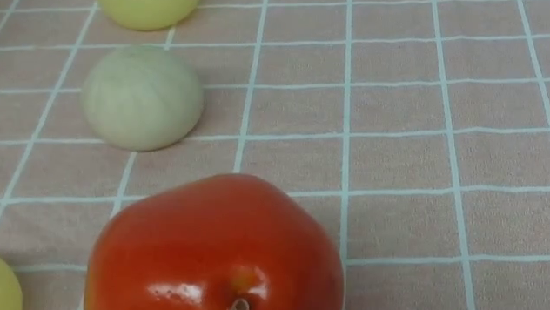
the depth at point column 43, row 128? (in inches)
15.5
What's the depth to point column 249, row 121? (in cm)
38.4
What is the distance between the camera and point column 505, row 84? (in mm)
389
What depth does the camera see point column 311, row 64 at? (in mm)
417
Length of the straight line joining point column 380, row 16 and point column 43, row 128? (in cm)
18.8
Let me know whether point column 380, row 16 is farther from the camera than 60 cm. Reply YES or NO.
NO
